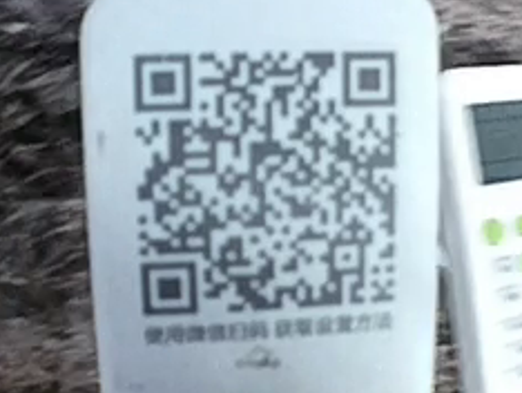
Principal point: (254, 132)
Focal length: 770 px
Relative to the camera, what is the 3D location of the remote control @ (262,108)? Give three values in inches along the axes x forward, y left, z up. Answer: (2.9, 0.0, 0.1)
in camera coordinates (x forward, y left, z up), what is the position of the QR-code remote? use inches. Answer: (2.9, 0.0, -0.2)
